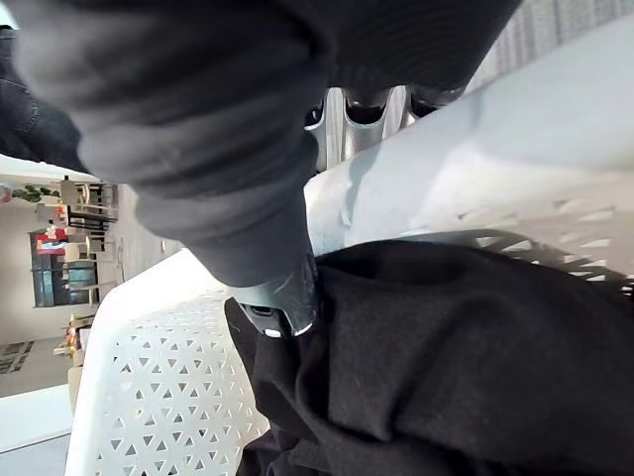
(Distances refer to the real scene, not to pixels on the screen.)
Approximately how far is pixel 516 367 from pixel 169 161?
0.084 meters

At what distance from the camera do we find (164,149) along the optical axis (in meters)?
0.045

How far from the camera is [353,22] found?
45 millimetres

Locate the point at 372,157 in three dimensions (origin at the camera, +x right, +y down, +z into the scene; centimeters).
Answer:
(1.6, -2.3, 7.4)

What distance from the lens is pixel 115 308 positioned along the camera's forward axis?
0.516 ft

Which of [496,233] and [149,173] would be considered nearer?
[149,173]

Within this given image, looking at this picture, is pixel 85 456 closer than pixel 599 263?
No

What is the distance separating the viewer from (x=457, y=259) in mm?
77

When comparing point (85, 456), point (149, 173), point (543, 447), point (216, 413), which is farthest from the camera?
point (216, 413)

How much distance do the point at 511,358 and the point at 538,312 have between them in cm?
1.3

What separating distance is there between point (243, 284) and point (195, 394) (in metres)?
0.175

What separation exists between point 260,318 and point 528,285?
0.229ft

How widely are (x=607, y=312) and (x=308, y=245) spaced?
7.9 cm

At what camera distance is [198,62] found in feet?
0.124

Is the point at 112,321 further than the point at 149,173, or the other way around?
the point at 112,321

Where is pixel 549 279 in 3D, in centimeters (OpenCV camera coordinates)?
(6.4, 0.8, 7.8)

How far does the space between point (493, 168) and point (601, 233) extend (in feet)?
0.131

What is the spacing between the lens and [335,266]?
0.297ft

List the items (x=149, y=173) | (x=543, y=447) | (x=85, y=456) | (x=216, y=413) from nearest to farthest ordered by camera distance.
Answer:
(x=149, y=173) < (x=543, y=447) < (x=85, y=456) < (x=216, y=413)

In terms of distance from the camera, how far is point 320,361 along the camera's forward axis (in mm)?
85

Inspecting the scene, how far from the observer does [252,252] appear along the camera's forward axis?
0.063m

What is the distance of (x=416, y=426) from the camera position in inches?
2.88

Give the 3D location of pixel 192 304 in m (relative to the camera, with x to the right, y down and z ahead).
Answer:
(-0.052, 0.026, 0.136)
